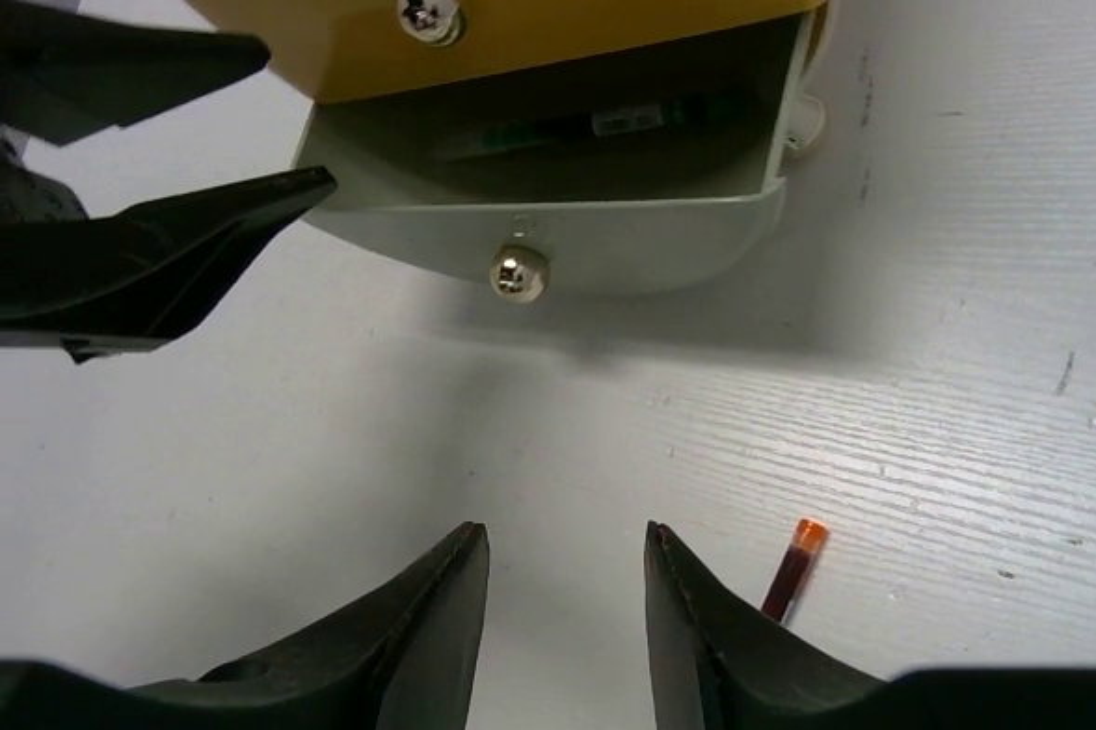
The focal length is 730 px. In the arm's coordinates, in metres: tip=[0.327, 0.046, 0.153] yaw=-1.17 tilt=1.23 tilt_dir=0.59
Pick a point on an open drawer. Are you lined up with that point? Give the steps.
Open drawer: at (614, 231)
Spot straight below the gripper: (762, 600)
Error right in the picture ≈ -0.018 m
Error up in the picture ≈ 0.113 m
Picture right, in the arm's axes = (cos(yaw), sin(yaw)) = (cos(-1.17), sin(-1.17)) = (0.390, -0.921)
Picture up, in the arm's axes = (-sin(yaw), cos(yaw)) = (0.921, 0.390)
Move = error right * picture right + error up * picture up = -0.018 * (0.390, -0.921) + 0.113 * (0.921, 0.390) = (0.097, 0.061) m
Target = tip + move = (0.327, 0.046) + (0.097, 0.061) = (0.424, 0.107) m
Distance to move = sqrt(0.097^2 + 0.061^2) = 0.115 m
Lined up (within 0.02 m)? 0.115 >= 0.02, so no
